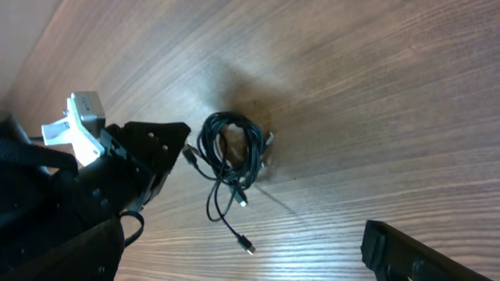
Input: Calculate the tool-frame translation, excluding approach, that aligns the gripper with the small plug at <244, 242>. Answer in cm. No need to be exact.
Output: 1 cm to the left, 22 cm down
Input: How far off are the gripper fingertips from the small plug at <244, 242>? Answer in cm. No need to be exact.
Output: 30 cm
